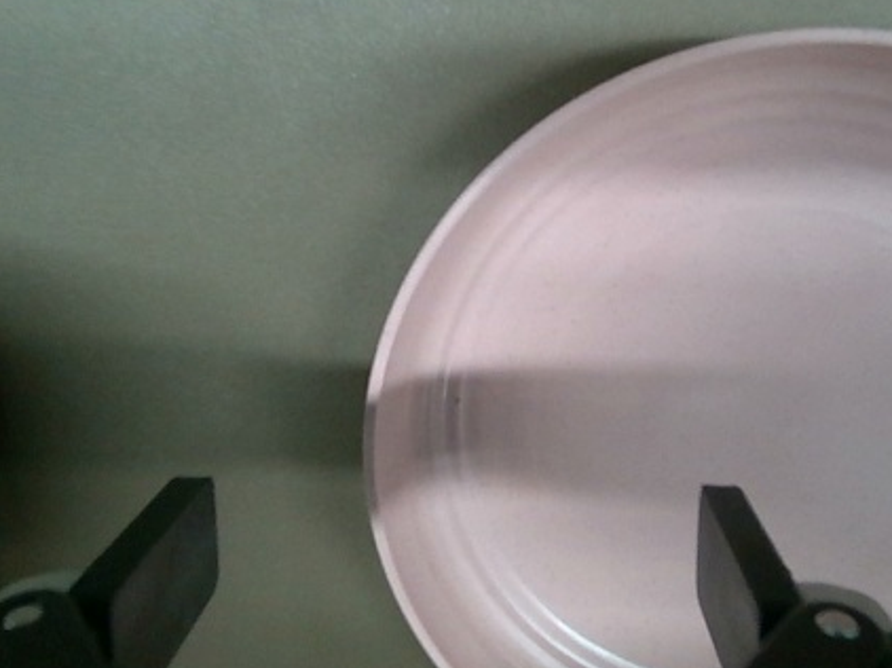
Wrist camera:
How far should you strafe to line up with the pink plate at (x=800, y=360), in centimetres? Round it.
8 to the right
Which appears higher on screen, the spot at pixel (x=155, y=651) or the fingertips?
the fingertips
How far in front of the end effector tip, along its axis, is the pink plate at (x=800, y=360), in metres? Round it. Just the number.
0.04
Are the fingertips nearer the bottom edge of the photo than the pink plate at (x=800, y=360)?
yes
